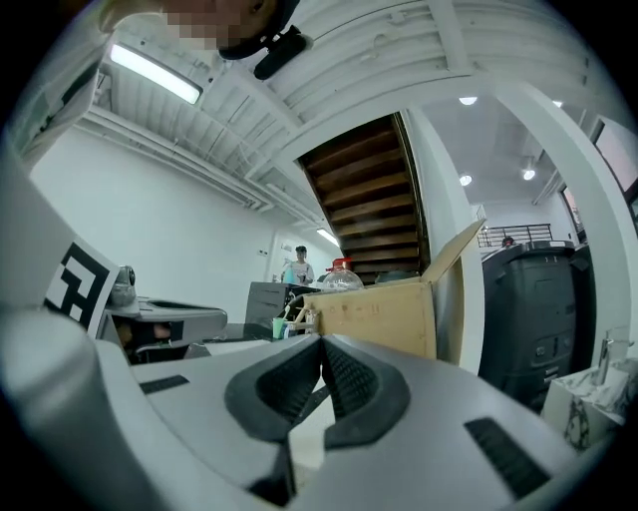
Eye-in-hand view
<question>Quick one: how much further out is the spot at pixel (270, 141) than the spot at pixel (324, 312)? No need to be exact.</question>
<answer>That's about 3 feet.</answer>
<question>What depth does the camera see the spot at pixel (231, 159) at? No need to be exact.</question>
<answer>About 6 feet.</answer>
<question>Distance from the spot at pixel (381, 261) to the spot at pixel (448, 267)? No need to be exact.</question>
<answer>Somewhere around 7 feet.</answer>
